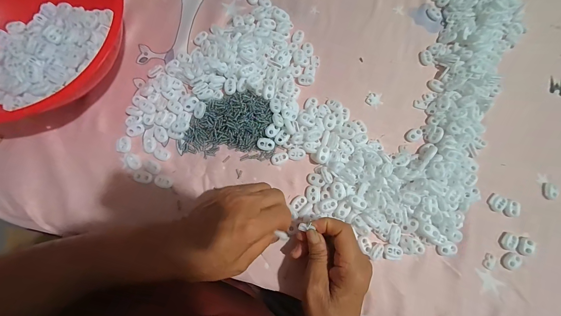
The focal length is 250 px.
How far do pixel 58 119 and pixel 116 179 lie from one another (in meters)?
0.11

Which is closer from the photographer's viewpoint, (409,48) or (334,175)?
(334,175)

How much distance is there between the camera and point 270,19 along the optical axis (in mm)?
354

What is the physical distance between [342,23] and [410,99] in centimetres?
15.2

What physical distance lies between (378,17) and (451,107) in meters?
0.17

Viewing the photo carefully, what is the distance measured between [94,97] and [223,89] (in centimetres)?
17.0

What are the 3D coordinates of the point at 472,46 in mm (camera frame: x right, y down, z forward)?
(266, -154, 340)

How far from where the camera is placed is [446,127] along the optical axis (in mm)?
324

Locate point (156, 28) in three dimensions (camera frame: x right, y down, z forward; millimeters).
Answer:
(-178, -186, 354)

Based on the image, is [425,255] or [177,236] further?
[425,255]

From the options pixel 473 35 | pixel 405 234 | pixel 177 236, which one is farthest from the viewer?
pixel 473 35

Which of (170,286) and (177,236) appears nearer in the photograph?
(177,236)

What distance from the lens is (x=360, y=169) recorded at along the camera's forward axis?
305 millimetres

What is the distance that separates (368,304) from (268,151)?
22.0cm

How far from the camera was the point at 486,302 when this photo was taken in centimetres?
28.9

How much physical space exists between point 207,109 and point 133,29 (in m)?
0.17

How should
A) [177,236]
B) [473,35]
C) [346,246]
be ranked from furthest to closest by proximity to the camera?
[473,35] > [346,246] > [177,236]

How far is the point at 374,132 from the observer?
13.21 inches

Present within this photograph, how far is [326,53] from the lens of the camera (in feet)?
1.18

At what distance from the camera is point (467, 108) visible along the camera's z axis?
0.33m

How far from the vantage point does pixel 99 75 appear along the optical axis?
0.29 meters

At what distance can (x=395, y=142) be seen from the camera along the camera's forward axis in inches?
13.12

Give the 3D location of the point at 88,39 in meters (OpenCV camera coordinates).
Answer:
(-0.239, -0.147, 0.307)
